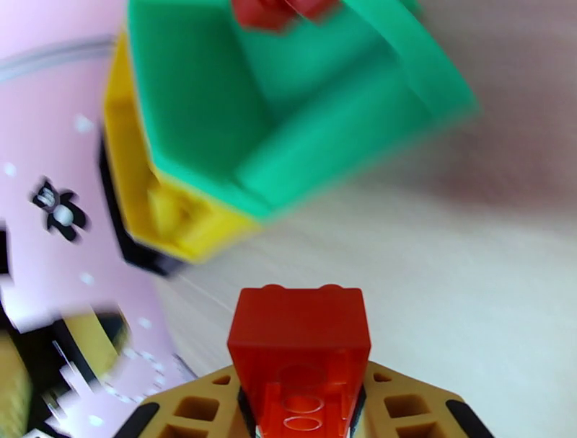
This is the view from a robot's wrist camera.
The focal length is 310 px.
What's the as-the-crow-flies distance from the green container seen at <273, 123> to the red lego seen at <299, 346>? 144 millimetres
Could you estimate how far the green container seen at <273, 123> is from the camera? 174 millimetres
Order the red lego seen at <299, 346> and the spot at <194, 86> by distance to the camera: which is closest? the red lego seen at <299, 346>
Is the spot at <216, 411> further away from the camera than the spot at <49, 200>? no
Which lies at a shorter distance from the camera: the spot at <239, 161> or the spot at <453, 414>? the spot at <453, 414>
Please compute the straight-line distance between the spot at <239, 161> and the spot at <194, 86>. 51 millimetres
If I drew a straight line from the spot at <217, 264> to the spot at <79, 187>, how long would it be? 391 millimetres
How far apart are the spot at <453, 414> and the spot at <216, 411> in real space, point to point? 61 millimetres
